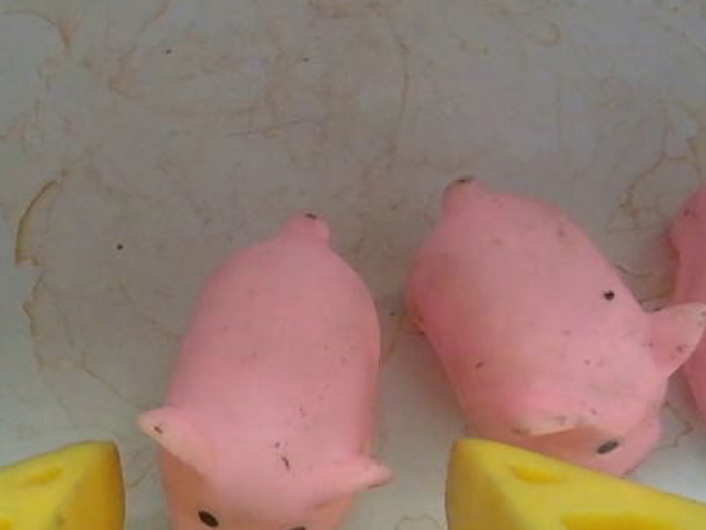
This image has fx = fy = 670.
Query: The point at (418, 507) and the point at (642, 152): how much farther off is the second one? Report lengths in inches. Round it. Say it as you would aloud.
Result: one inch
Query: The point at (649, 396) and the point at (655, 43): how much farther off is the second one? Report lengths in inches. Round it. Say it as you would aloud.
Result: two inches
Query: Depth of the point at (603, 247) from the viewer? Report lengths in inches. Round it. Say it as you would aloud.
Result: five inches
Query: Compute the depth of the point at (381, 311) in camera coordinates. Report lengths in inches. Round it. Say it as you would aloud.
Result: five inches
Query: distance from camera to the point at (599, 197)? Report lengths in inches. Round it. Say it as you would aloud.
Result: five inches
Query: Estimate the true distance between the point at (642, 152) and the point at (603, 247). Report lengths in inches. Round it. Say it as you would aloud.
Result: one inch
